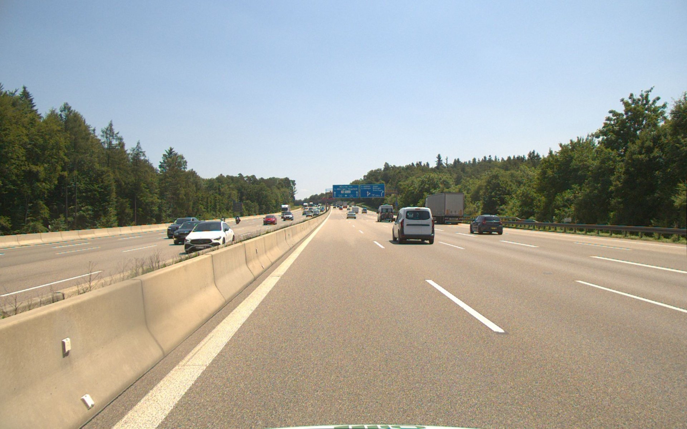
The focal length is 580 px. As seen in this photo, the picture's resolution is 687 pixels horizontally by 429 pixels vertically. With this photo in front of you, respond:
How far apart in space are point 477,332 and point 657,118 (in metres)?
55.2

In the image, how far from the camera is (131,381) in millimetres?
4977

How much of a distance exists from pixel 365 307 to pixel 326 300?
1.01 meters

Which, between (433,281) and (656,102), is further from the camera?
(656,102)

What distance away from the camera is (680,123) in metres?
44.6

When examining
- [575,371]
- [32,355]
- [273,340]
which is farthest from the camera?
[273,340]

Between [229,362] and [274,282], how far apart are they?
22.0ft

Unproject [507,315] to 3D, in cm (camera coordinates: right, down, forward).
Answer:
(246, 155, 899)

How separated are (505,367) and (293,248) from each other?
18.8 meters

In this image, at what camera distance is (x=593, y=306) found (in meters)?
9.79

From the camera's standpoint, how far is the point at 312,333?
7254 millimetres

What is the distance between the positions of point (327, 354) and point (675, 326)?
16.8ft

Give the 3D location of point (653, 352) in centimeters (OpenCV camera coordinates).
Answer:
(343, 152, 651)

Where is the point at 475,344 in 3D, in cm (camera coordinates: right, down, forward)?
(151, 152, 688)

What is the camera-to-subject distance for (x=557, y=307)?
9643mm

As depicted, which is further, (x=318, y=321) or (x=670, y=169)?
(x=670, y=169)

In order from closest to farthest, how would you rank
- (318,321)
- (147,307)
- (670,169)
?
(147,307)
(318,321)
(670,169)

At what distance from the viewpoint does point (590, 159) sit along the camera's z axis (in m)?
55.9

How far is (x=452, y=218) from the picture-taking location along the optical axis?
247 feet

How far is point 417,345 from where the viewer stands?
6.73 metres

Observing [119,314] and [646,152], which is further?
[646,152]

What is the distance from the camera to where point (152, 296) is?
6265 mm

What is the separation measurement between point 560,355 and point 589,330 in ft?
5.74
